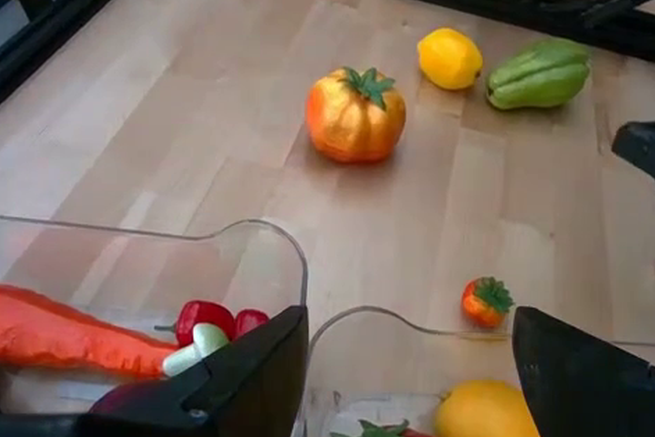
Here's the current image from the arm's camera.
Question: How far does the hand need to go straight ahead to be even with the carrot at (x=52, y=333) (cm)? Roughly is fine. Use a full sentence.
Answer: The remaining forward travel before the fingers are even with the carrot at (x=52, y=333) is 12 cm.

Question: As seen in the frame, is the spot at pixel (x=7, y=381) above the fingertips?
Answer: No.

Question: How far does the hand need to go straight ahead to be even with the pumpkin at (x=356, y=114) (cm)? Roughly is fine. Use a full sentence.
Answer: The remaining forward travel before the fingers are even with the pumpkin at (x=356, y=114) is 26 cm.

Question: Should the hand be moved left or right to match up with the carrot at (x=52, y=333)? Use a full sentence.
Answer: In this image, the carrot at (x=52, y=333) sits on the gripper's left.

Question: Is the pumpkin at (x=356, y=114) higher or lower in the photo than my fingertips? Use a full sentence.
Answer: The pumpkin at (x=356, y=114) is higher in the photo.

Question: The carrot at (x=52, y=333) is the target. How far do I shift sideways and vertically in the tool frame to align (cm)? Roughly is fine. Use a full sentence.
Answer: To center the carrot at (x=52, y=333) on the tool axis, the gripper moves 19 cm to the left and 7 cm down.

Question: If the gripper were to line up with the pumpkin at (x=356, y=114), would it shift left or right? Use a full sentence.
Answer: To bring the tool in line with the pumpkin at (x=356, y=114), nudge it left.

